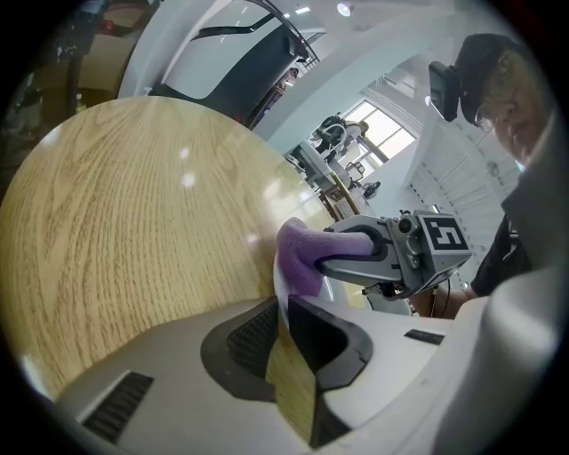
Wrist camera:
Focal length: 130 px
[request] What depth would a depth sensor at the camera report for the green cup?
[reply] No green cup in view, so I can't say.
[request] Length of the straight line joining the surface at [207, 238] and the surface at [220, 174]?
[reply] The real-world distance between the surface at [207, 238] and the surface at [220, 174] is approximately 9.1 cm.
